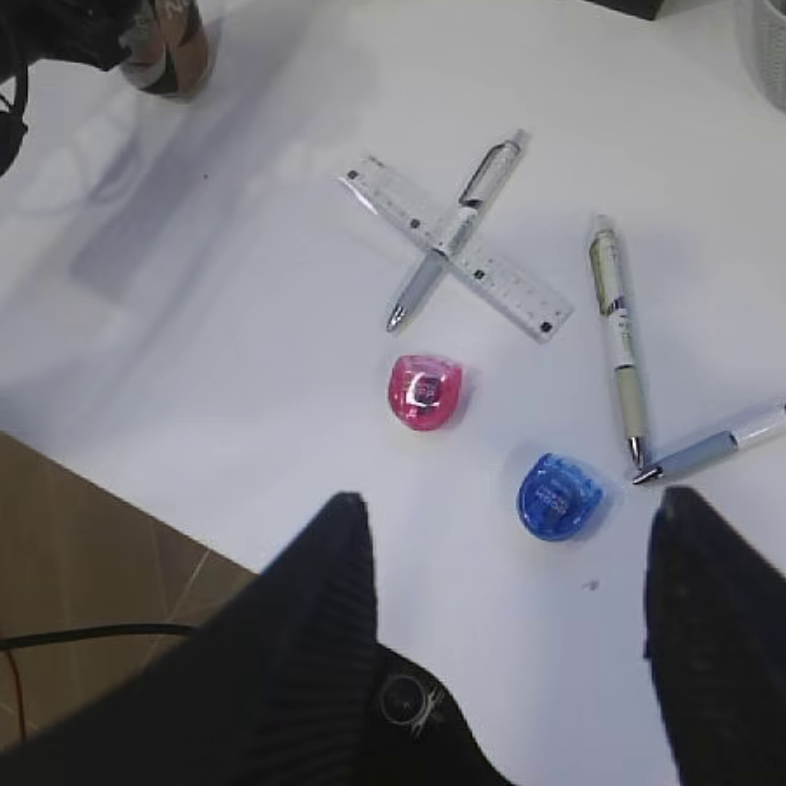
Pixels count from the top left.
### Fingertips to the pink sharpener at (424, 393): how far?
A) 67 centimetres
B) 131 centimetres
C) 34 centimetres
C)

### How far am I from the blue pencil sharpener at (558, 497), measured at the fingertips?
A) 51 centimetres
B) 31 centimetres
B)

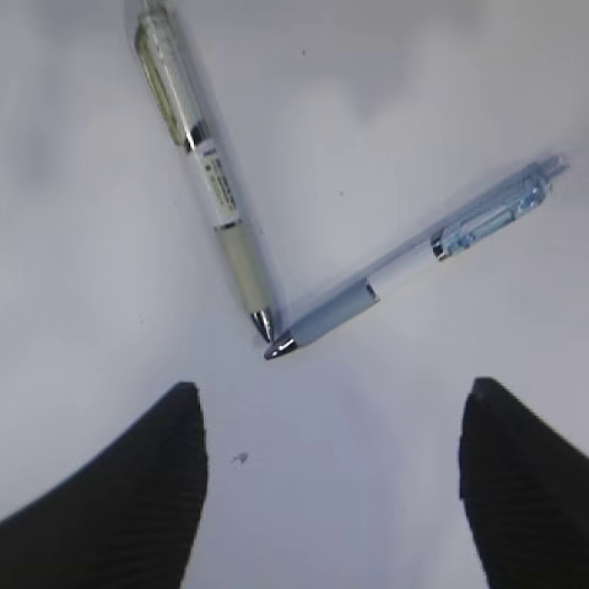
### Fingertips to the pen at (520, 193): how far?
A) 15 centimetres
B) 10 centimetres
A)

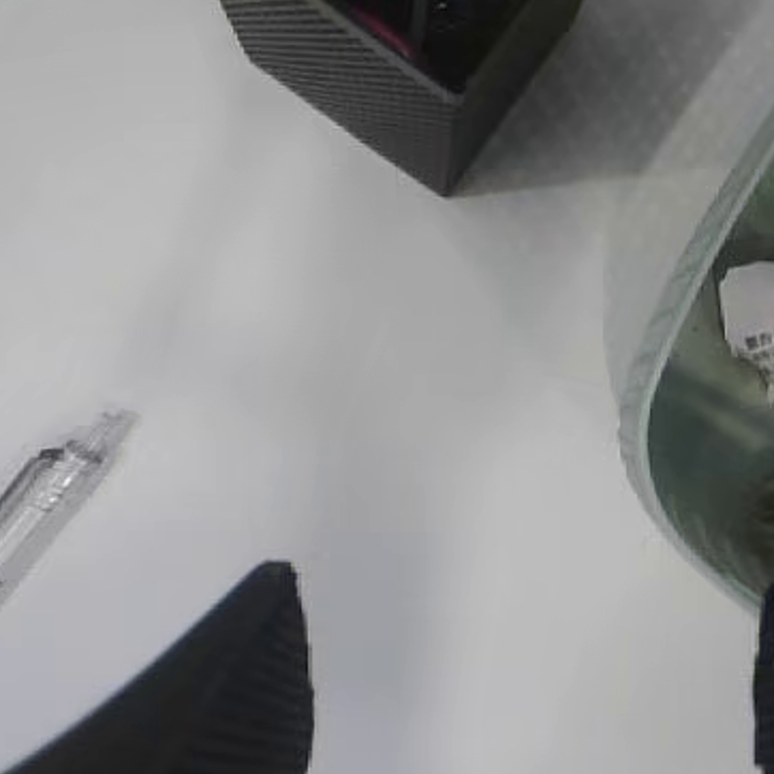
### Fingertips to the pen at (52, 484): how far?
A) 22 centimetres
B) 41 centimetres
A)

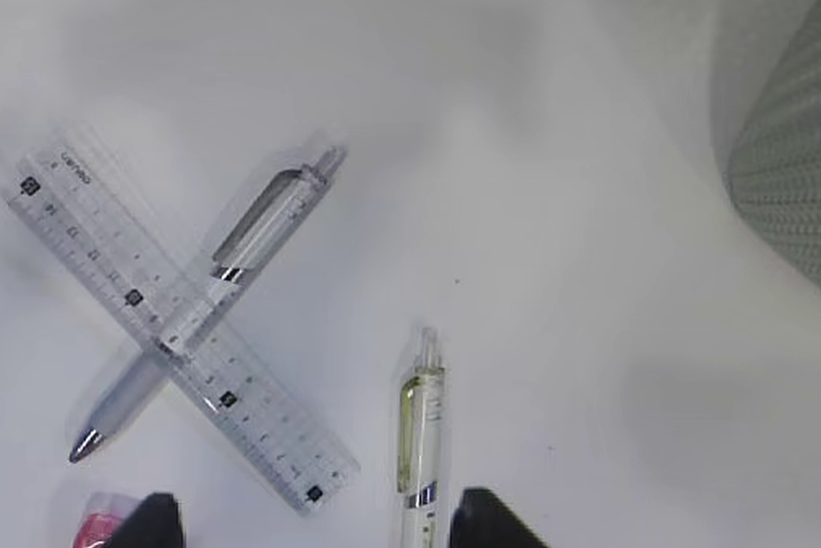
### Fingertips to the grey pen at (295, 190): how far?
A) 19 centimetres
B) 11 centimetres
A)

